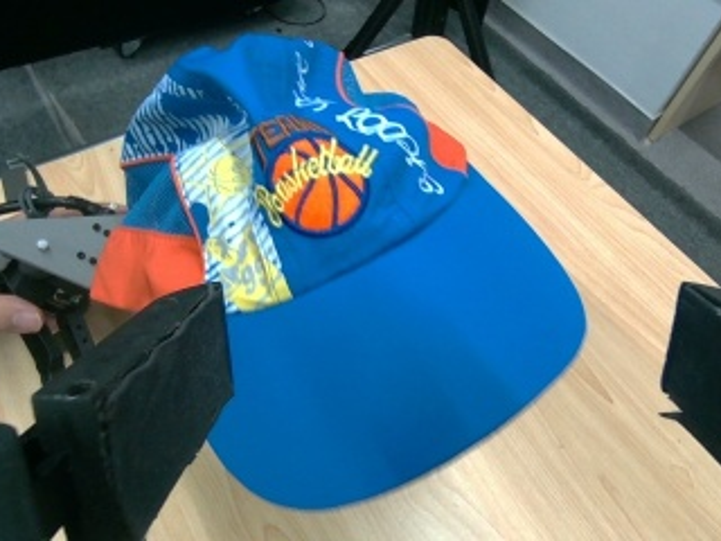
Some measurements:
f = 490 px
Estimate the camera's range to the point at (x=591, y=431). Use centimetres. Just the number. 38.1
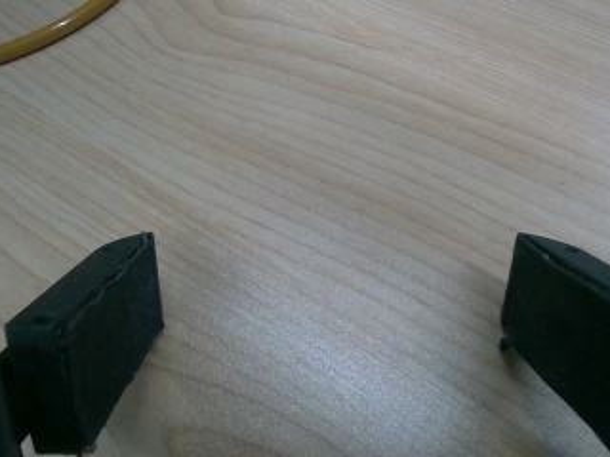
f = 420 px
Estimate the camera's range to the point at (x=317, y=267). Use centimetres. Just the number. 10.7
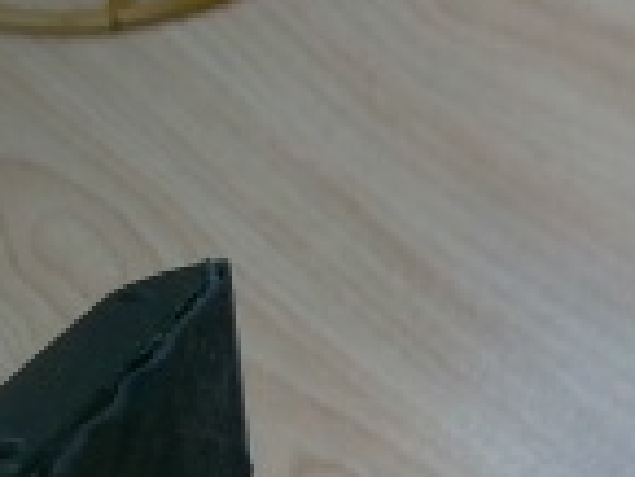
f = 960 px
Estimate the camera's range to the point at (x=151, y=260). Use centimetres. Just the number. 20.4
